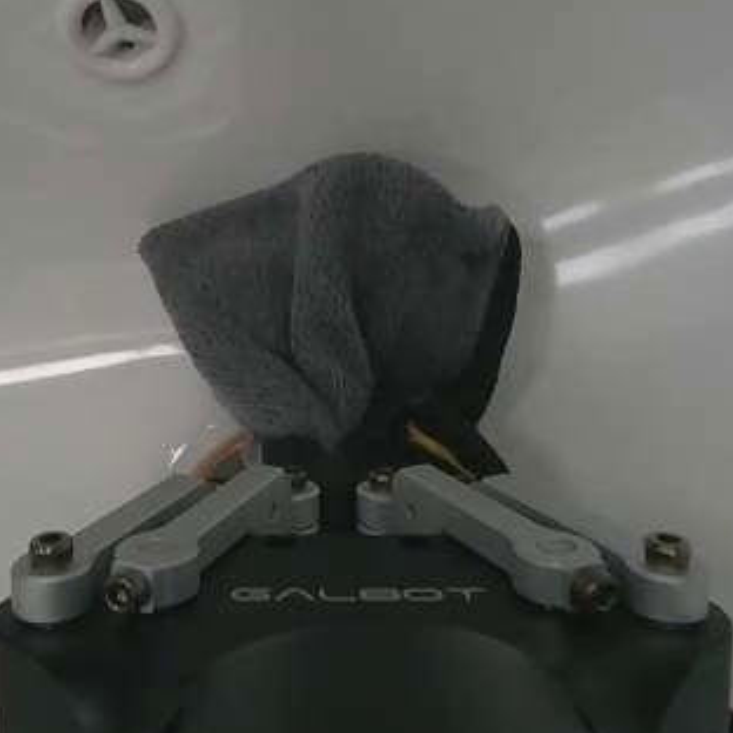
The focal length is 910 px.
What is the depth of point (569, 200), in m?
0.221
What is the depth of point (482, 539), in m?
0.134
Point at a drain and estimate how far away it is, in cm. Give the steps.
Position in the image: (120, 31)
Opposite edges: (62, 28), (179, 28)
Size in the image = 179 - 62 = 117 px
Real size ~ 2.7 cm
Distance = focal length * real size / size in the image = 910 * 2.7 / 117 = 21.0 cm
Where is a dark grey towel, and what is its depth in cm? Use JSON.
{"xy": [334, 318], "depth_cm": 18.6}
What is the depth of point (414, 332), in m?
0.197
